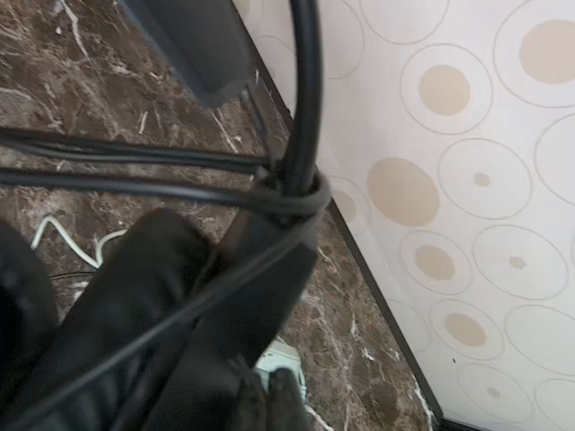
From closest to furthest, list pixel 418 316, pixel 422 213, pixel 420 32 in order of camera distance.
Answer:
pixel 420 32
pixel 422 213
pixel 418 316

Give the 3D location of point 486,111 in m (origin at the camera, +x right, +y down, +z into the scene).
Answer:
(0.217, -0.109, 0.448)

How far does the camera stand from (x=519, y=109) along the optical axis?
426mm

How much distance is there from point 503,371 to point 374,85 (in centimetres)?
43.6

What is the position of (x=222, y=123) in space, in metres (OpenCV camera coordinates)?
(-0.084, -0.112, 0.509)

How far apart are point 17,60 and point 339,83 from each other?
37.5cm

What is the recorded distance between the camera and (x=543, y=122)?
421 mm

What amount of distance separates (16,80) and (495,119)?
489mm

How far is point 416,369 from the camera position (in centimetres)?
72.9

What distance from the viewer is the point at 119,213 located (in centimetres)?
41.8

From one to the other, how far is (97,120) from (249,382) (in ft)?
1.279

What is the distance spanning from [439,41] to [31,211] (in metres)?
0.442

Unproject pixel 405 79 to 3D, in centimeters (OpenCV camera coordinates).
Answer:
(14.1, -15.5, 48.4)

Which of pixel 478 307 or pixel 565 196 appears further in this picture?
pixel 478 307

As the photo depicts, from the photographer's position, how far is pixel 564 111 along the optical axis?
40.3cm

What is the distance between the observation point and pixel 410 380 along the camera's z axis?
70.2cm

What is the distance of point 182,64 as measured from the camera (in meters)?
0.078

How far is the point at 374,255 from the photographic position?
0.682 metres

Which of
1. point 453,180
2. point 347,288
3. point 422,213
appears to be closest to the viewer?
point 453,180

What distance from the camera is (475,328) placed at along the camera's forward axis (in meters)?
0.633

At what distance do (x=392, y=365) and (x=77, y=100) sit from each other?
1.862 feet

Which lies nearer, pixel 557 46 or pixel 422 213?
pixel 557 46

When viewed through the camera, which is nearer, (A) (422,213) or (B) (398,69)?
(B) (398,69)
